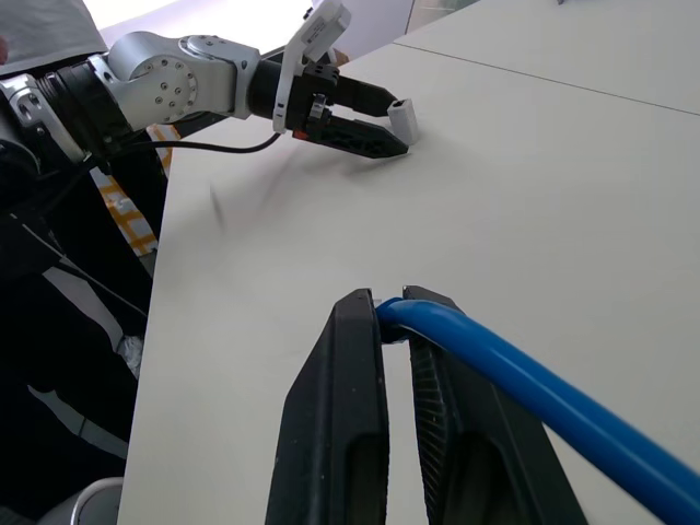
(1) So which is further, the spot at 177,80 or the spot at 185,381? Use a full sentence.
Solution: Comparing how far the spot at 177,80 and the spot at 185,381 are from the camera, the farther is the spot at 177,80.
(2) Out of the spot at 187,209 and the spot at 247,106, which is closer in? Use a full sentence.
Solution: Weighing the spot at 187,209 against the spot at 247,106 for camera distance, the nearer is the spot at 247,106.
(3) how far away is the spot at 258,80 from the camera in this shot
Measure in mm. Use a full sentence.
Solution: The spot at 258,80 has a depth from the camera of 347 mm.
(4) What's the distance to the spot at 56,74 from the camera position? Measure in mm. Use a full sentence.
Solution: In camera coordinates, the spot at 56,74 has a depth of 300 mm.
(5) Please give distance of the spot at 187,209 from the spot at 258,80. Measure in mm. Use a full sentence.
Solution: As the crow flies, the spot at 187,209 to the spot at 258,80 is 148 mm.
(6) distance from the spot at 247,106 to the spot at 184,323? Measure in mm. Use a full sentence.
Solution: distance from the spot at 247,106 to the spot at 184,323 is roughly 188 mm
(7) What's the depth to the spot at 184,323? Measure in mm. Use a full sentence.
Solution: The picture puts the spot at 184,323 at a depth of 291 mm.
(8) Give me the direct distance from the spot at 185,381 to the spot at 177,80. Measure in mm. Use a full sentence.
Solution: Taking depth into account, the spot at 185,381 and the spot at 177,80 are 222 mm apart.
